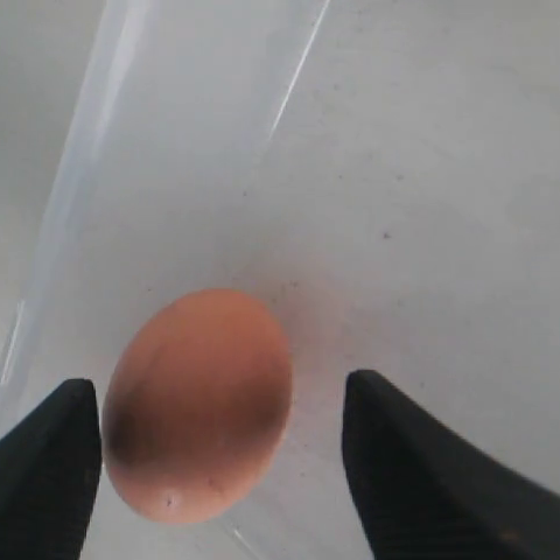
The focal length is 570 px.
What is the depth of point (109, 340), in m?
0.188
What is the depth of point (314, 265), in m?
0.145
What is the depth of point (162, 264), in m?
0.172
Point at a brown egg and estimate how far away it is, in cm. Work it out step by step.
Location: (198, 399)
Opposite edges: (159, 520), (235, 291)
Span in the image = √((235 - 159)² + (520 - 291)²) = 241 px
Actual span ≈ 5.1 cm
Distance = focal length × actual span / span in the image = 570 × 5.1 / 241 = 12.1 cm
